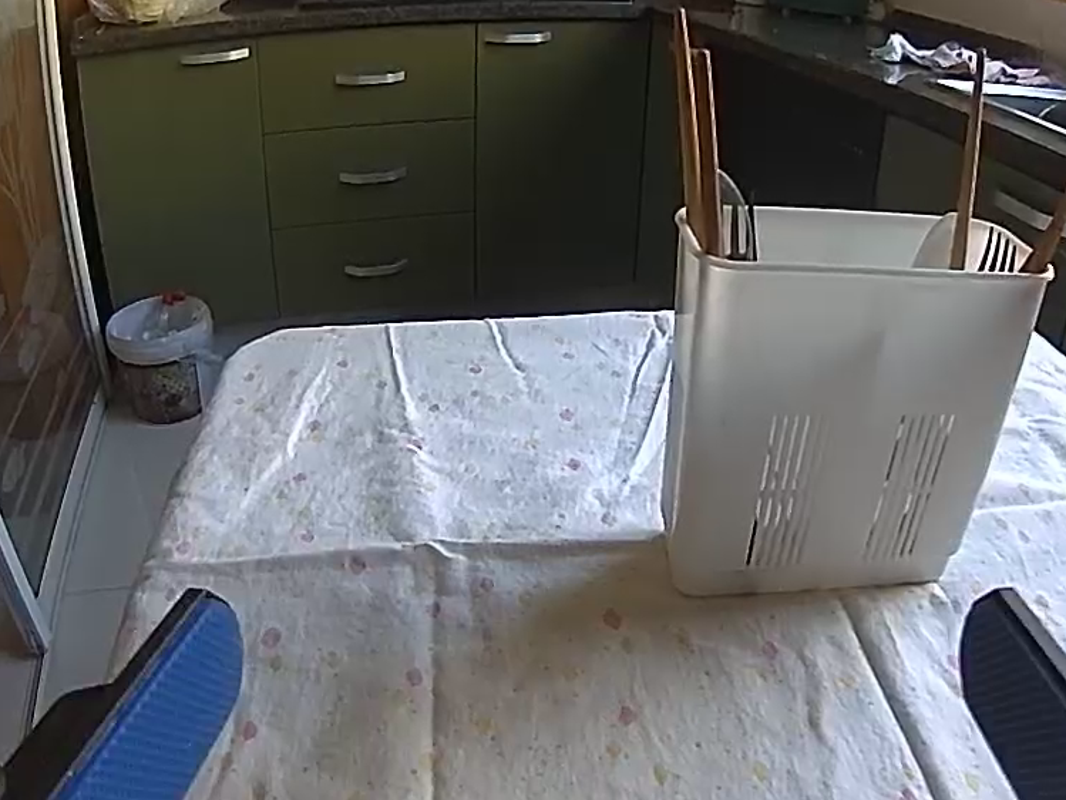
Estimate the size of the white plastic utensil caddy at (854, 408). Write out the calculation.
Physical size ≈ 16.6 cm
Endpoints: (844, 586), (866, 212)
Size in the image = √((866 − 844)² + (586 − 212)²) = 375 px
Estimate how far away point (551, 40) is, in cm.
187.1
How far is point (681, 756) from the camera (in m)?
0.301
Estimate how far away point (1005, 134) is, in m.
0.943
